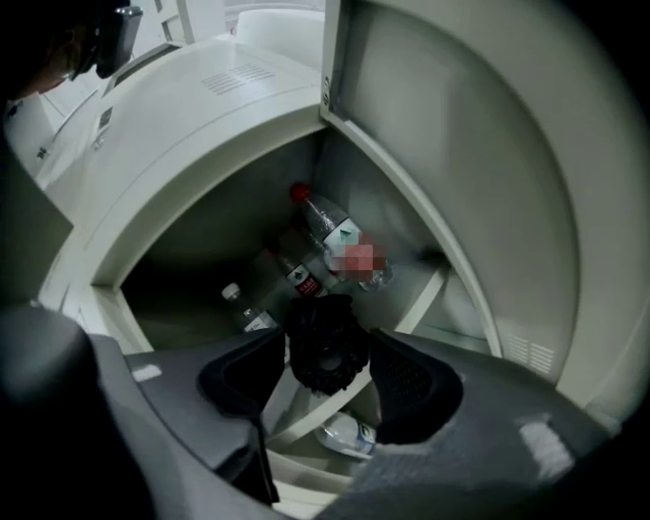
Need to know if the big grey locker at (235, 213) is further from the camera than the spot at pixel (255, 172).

Yes

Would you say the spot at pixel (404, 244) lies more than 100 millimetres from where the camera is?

Yes

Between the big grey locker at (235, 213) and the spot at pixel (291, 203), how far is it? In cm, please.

Roughly 13.9 centimetres.

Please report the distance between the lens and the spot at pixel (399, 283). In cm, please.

Roughly 20.5 centimetres from the viewpoint.

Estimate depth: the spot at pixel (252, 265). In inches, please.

16.8 inches, roughly.

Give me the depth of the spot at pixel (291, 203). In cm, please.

Close to 31.5 centimetres.

